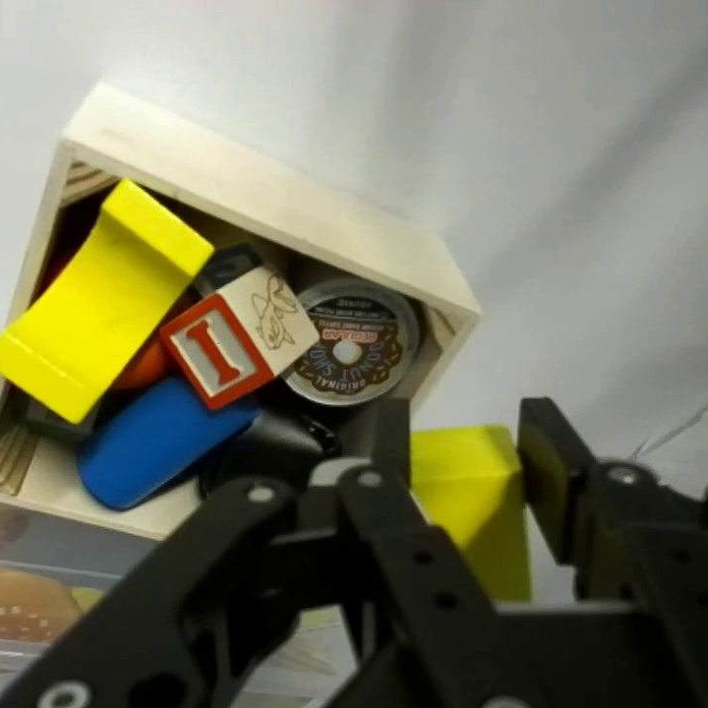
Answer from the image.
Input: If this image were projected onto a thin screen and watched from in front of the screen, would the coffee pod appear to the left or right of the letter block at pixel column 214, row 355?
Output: right
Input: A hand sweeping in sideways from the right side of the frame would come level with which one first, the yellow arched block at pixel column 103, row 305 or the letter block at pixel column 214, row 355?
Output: the letter block
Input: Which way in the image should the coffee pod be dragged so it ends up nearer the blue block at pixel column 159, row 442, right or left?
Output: left
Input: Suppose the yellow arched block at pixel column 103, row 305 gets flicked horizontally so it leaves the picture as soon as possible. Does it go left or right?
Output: left
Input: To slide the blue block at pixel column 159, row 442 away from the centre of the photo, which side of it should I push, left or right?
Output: right
